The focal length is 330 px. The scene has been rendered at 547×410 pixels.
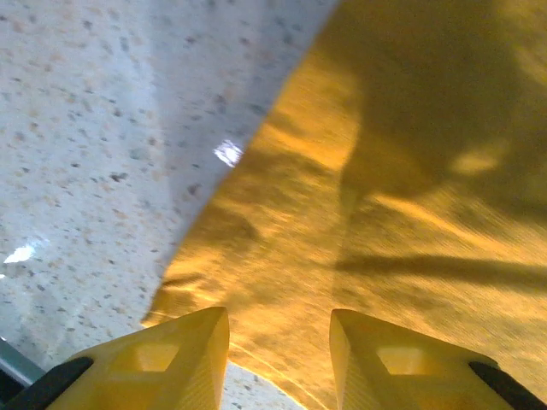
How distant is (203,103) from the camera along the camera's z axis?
8.6 centimetres

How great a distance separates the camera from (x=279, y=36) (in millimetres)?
74

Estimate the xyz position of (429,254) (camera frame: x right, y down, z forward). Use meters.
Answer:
(0.040, 0.013, 0.084)

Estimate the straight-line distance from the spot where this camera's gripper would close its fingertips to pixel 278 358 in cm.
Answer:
2.9

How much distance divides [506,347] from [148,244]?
11.0 cm

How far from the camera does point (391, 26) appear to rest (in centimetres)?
6.7

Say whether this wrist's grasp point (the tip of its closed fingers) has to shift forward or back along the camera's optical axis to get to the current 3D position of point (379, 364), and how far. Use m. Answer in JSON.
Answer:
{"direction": "back", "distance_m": 0.031}

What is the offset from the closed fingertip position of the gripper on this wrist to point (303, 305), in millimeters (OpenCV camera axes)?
(8, -3, 9)

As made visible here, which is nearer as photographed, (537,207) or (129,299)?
(537,207)

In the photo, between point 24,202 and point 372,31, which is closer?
point 372,31

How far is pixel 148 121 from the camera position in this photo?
93 mm

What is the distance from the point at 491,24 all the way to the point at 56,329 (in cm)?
19.0

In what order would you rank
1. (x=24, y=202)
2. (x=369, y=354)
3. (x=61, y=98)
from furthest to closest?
1. (x=24, y=202)
2. (x=61, y=98)
3. (x=369, y=354)

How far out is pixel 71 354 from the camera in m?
0.158

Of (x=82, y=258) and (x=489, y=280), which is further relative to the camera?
(x=82, y=258)

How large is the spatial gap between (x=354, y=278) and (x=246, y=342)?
1.84 inches

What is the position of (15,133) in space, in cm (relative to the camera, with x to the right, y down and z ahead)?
(-8.5, -2.3, 10.9)

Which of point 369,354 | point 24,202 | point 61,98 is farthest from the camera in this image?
point 24,202

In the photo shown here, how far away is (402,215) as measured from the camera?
0.082 meters

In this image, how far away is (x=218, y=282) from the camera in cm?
10.6

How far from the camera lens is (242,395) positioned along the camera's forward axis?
0.132 meters

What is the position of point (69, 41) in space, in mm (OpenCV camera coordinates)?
(-55, -44, 89)

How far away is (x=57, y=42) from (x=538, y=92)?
116 mm

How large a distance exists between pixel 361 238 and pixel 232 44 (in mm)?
58

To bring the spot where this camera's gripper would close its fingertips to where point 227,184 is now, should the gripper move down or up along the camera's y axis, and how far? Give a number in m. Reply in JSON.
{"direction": "up", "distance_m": 0.040}

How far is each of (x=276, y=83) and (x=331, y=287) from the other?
5.8cm

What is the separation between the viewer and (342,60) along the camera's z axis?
71 mm
